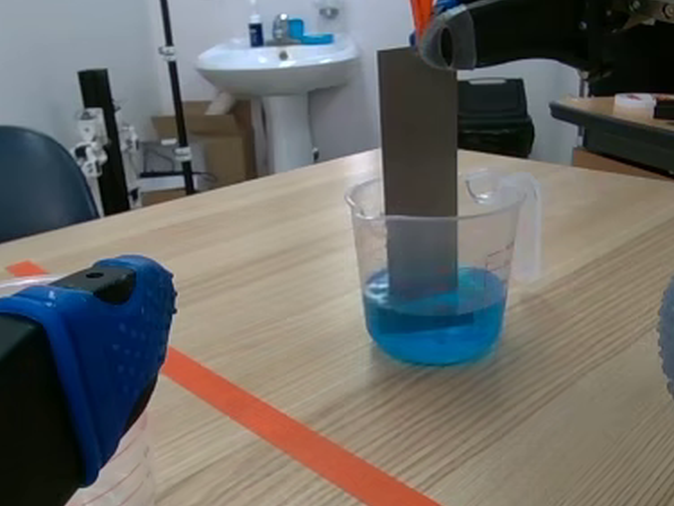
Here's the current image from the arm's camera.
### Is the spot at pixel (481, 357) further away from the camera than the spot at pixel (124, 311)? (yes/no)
Yes.

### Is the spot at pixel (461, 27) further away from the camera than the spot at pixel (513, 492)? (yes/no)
Yes.

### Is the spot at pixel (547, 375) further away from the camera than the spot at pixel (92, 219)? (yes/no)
No.

